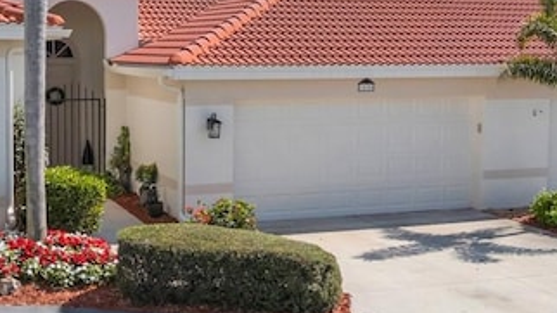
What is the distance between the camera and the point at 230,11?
17.4m

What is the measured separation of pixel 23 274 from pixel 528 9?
549 inches

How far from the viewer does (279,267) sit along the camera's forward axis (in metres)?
9.66

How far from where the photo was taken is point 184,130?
1475cm

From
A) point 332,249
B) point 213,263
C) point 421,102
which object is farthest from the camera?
point 421,102

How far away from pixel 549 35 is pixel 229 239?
8321mm

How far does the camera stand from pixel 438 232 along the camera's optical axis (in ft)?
50.0

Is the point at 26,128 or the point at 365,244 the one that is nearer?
the point at 26,128

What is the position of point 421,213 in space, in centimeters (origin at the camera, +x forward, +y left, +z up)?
(1682, -278, -111)

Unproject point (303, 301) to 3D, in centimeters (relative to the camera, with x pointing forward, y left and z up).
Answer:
(972, -27, -167)

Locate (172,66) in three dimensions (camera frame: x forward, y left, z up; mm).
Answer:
(14257, 1853, 1568)

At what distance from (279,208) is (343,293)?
512 centimetres

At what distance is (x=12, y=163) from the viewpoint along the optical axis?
13.5 m

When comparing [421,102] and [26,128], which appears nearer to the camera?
[26,128]

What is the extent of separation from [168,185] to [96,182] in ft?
7.46

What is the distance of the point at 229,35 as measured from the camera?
15.6 m

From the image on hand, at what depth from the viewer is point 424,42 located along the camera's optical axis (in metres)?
17.1

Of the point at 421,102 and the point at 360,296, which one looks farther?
the point at 421,102

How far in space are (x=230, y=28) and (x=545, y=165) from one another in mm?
7190

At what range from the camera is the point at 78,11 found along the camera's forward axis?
19.8 m

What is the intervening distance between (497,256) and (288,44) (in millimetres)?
5430

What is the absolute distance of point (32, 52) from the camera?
10.9 meters

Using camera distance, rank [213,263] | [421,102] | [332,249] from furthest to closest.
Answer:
[421,102] → [332,249] → [213,263]
